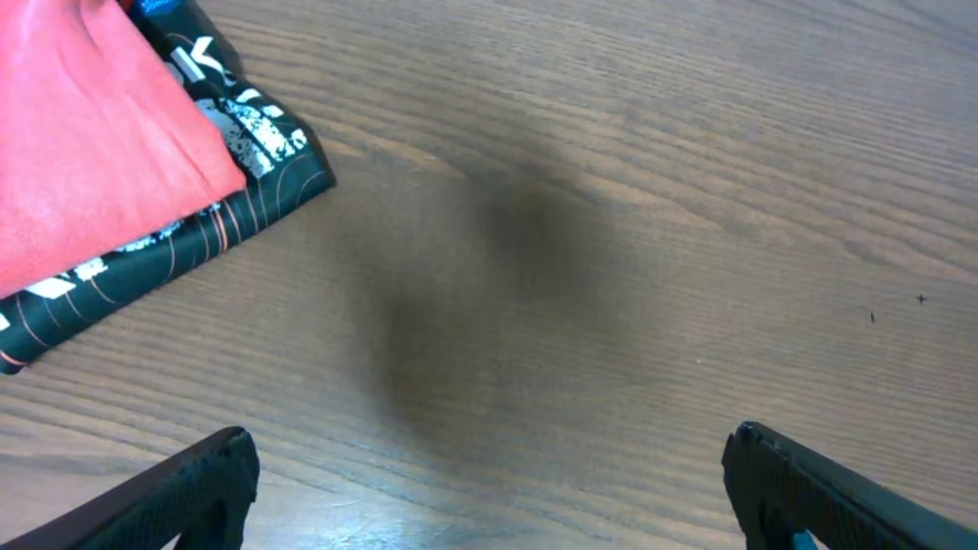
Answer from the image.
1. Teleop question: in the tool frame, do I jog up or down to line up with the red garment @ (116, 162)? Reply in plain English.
To aim directly at the red garment @ (116, 162), the end effector must shift, in its own frame, up.
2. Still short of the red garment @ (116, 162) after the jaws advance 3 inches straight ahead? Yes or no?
yes
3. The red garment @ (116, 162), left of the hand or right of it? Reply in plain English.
Relative to my fingers, the red garment @ (116, 162) is on my left.
